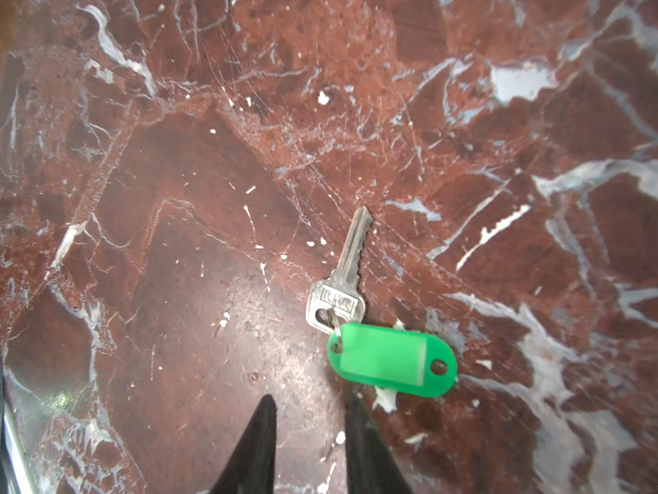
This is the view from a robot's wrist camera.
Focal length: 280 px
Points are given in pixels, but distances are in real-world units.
The distance of point <310, 420> from point <286, 171> is about 10.8 cm.
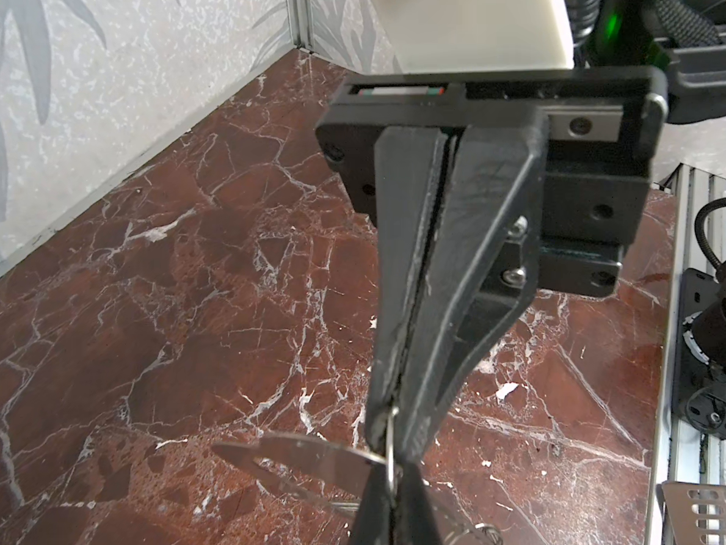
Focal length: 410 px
The distance of point <292, 47> from point <713, 207> is about 72.8 cm.
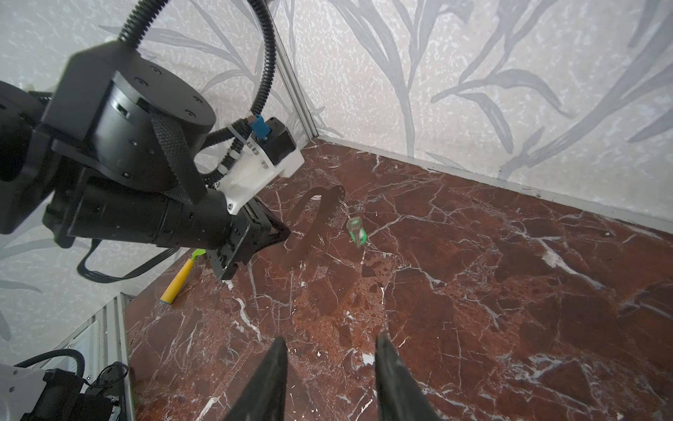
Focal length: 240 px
The distance of point <452, 138> from point <342, 54> is about 31.0 cm.
